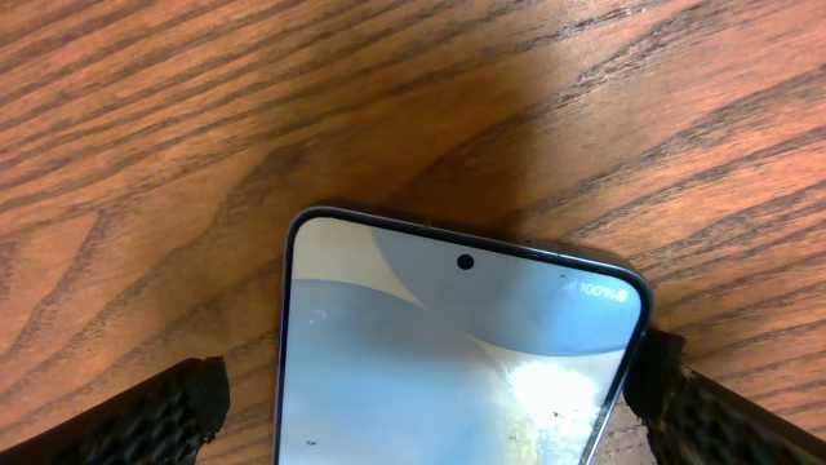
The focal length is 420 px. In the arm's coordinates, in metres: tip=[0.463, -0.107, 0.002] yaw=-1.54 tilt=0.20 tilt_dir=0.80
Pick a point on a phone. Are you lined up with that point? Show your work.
Phone: at (462, 335)
Going straight down, the gripper lands at: (411, 372)
Gap right in the image ≈ 0.011 m
Gap up in the image ≈ 0.011 m
Image right, in the arm's axes = (cos(yaw), sin(yaw)) = (cos(-1.54), sin(-1.54)) = (0.031, -1.000)
Image up, in the arm's axes = (-sin(yaw), cos(yaw)) = (1.000, 0.031)
Move = gap right × image right + gap up × image up = 0.011 × (0.031, -1.000) + 0.011 × (1.000, 0.031) = (0.011, -0.011) m
Goal = tip + move = (0.463, -0.107) + (0.011, -0.011) = (0.474, -0.118) m
Length of the move = √(0.011² + (-0.011)²) = 0.016 m
Lined up (within 0.02 m)? 0.016 < 0.02, so yes
